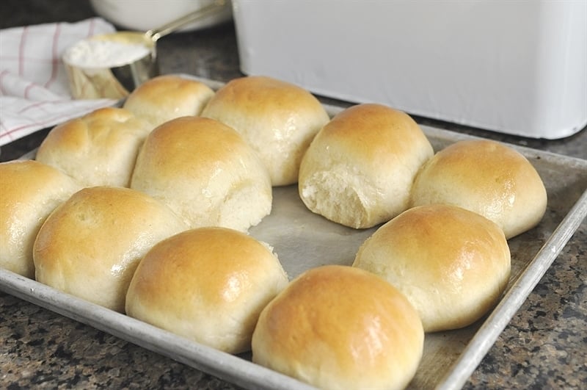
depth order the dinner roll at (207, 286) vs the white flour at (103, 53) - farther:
white flour
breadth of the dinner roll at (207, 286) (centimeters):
8.6
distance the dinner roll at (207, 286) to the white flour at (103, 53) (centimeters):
37.1
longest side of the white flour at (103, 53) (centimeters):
6.8
